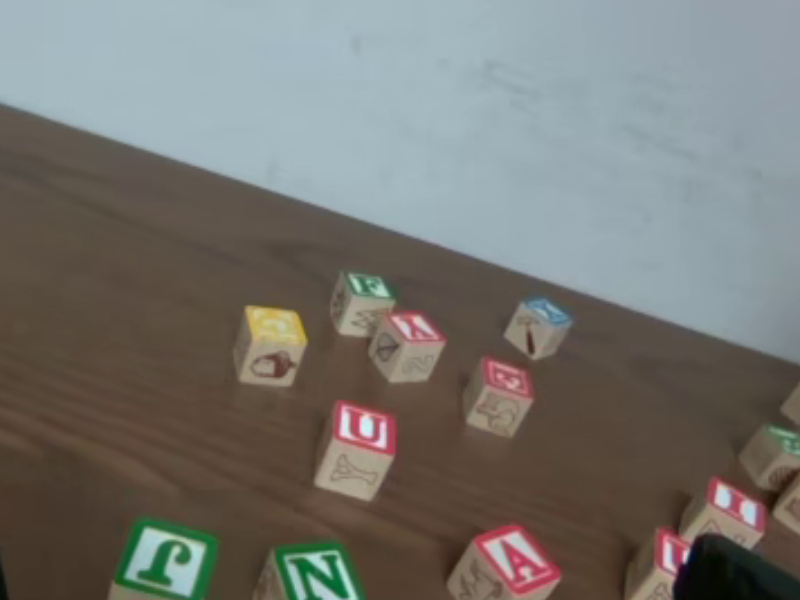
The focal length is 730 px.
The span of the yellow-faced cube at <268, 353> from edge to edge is 1.4 inches.
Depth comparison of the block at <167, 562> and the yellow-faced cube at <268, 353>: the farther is the yellow-faced cube.
